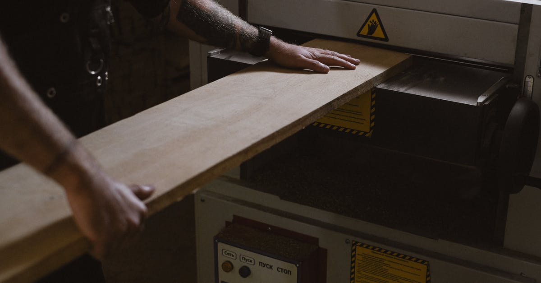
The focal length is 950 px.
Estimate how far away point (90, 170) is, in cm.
146.2
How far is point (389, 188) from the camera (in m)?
2.29
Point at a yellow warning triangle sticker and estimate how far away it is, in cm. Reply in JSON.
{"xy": [373, 27], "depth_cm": 212.1}
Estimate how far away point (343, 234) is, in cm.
221.9
